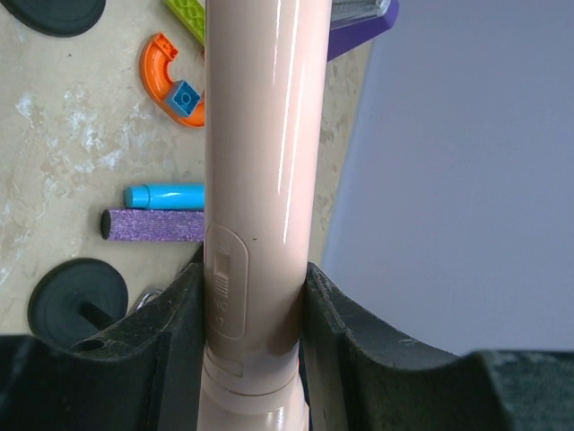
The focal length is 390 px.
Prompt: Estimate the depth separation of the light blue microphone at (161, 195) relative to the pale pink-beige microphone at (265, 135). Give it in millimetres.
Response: 367 millimetres

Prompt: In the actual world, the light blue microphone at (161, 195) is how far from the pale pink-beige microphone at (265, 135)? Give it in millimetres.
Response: 396 millimetres

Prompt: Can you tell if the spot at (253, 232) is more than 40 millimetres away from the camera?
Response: yes

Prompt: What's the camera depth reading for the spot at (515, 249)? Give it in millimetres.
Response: 632 millimetres

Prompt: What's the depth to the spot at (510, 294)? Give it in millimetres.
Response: 624 millimetres

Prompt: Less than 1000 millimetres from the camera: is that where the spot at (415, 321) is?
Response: yes

